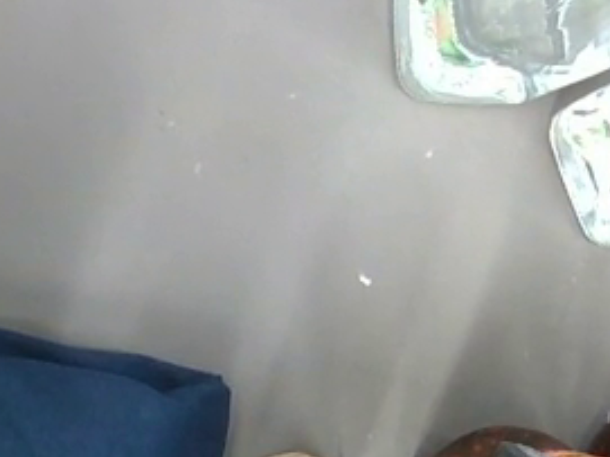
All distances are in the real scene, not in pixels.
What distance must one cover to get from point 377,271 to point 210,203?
0.062 m

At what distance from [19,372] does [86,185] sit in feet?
0.214

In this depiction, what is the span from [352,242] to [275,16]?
78 mm

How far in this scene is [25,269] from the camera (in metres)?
0.268

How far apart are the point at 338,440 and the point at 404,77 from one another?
12.4 centimetres

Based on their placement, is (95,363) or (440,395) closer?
(95,363)

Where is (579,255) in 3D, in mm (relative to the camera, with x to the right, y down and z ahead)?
(99, 11, 331)

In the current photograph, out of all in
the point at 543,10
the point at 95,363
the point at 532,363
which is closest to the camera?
the point at 95,363

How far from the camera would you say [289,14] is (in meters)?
0.303

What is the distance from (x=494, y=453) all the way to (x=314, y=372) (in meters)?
0.064

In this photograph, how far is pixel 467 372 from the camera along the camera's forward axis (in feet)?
1.024

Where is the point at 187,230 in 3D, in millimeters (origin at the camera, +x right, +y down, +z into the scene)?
(-38, 1, 285)

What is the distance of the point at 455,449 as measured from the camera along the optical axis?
0.293 metres

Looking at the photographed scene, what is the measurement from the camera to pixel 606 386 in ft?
1.081

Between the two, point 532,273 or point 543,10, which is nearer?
point 543,10

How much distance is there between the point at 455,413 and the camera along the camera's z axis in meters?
0.309

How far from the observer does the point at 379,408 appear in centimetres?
30.1

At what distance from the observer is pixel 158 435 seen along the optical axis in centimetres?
25.1

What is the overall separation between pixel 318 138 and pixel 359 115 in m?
0.017

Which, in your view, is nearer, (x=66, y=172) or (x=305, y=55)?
(x=66, y=172)

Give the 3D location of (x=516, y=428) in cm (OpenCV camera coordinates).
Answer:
(7.1, 6.8, 29.8)

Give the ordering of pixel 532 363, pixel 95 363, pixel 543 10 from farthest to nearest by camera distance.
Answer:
pixel 532 363 > pixel 543 10 > pixel 95 363

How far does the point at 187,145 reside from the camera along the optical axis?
0.288 meters
